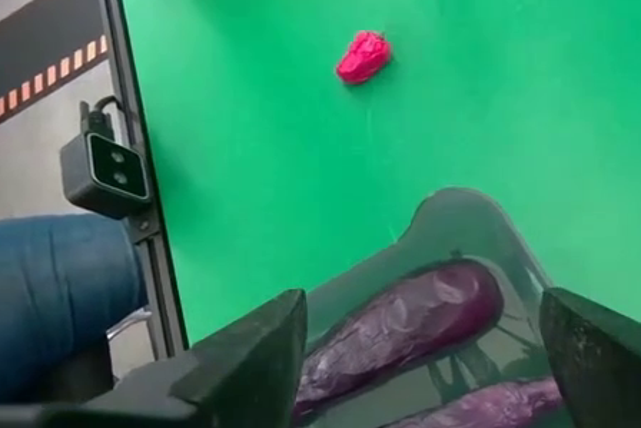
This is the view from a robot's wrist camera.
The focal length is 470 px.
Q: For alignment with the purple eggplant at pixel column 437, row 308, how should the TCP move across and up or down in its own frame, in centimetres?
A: right 1.2 cm, then down 6.6 cm
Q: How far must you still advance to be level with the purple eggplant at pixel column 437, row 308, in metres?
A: 0.114 m
